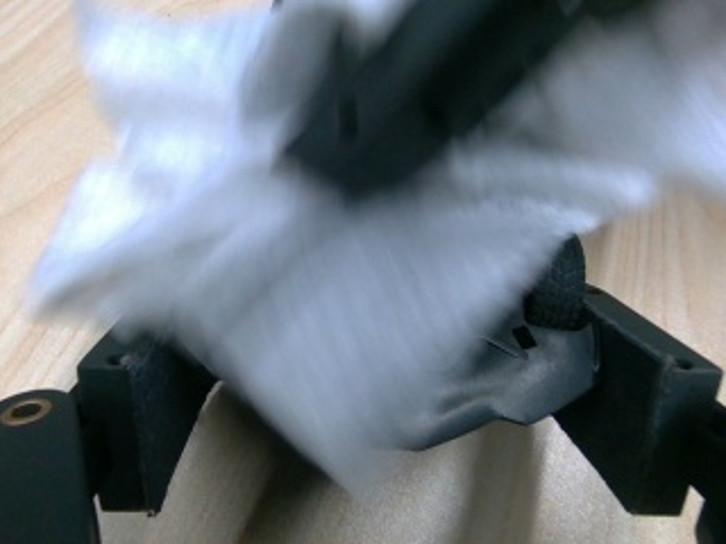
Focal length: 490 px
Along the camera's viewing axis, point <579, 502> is 10.2 centimetres out.
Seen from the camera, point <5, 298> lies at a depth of 11.4 centimetres.
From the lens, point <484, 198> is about 6.5 centimetres away.
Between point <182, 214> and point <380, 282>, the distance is 3.0 centimetres.
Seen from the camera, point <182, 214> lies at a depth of 6.9 centimetres.
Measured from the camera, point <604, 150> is 7.6 centimetres away.
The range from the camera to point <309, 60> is 6.6 centimetres.
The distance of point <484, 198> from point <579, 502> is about 7.3 centimetres.
